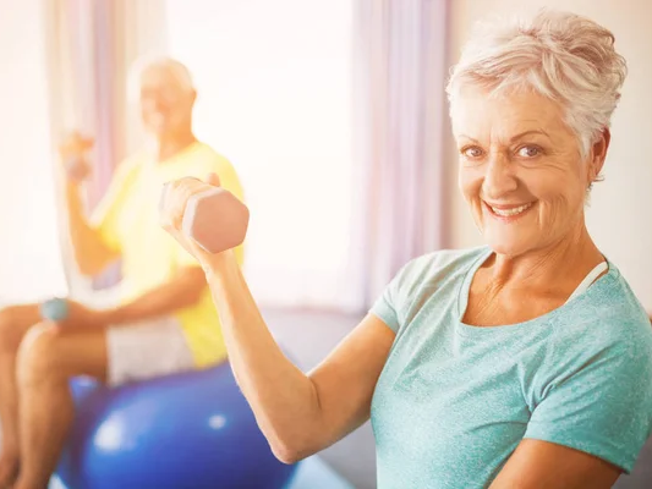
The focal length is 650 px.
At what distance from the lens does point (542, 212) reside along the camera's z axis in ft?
2.55

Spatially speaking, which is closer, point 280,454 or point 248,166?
point 280,454

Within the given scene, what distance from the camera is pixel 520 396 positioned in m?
0.73

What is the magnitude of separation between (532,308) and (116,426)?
865 millimetres

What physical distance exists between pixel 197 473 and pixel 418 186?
804 mm

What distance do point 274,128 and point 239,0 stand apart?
398 millimetres

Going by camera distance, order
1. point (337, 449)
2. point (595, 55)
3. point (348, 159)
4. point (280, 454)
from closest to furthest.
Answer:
point (595, 55) → point (280, 454) → point (337, 449) → point (348, 159)

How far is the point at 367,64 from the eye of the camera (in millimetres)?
1702

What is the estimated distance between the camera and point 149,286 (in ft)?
4.47

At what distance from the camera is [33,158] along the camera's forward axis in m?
1.61

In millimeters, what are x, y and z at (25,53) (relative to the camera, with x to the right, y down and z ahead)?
(-770, -490, 1663)

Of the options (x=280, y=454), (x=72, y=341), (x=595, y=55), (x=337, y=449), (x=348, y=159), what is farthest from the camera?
(x=348, y=159)

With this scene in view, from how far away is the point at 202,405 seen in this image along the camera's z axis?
4.28ft

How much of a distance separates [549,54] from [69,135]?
102cm

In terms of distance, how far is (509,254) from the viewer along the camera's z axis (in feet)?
2.72

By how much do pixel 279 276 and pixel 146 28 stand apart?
78 cm

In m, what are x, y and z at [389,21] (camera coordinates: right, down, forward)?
(0.16, -0.55, 1.61)

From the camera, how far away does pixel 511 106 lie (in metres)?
0.75

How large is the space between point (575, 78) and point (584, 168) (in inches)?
4.4

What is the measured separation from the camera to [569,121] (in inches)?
29.2

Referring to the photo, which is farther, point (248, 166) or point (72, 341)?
point (248, 166)

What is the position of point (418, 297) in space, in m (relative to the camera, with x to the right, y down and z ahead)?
(0.13, 0.07, 0.90)

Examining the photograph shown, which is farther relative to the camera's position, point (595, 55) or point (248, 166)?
point (248, 166)
